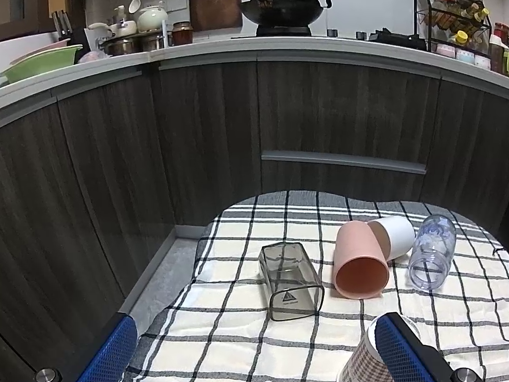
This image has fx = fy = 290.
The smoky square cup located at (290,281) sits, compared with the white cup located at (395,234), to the left in the photo.
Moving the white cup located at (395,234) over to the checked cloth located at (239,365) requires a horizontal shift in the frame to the left.
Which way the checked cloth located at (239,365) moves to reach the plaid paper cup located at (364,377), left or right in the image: right.
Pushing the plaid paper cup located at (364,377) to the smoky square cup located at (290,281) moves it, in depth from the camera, farther
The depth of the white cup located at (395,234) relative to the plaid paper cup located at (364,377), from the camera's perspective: farther.
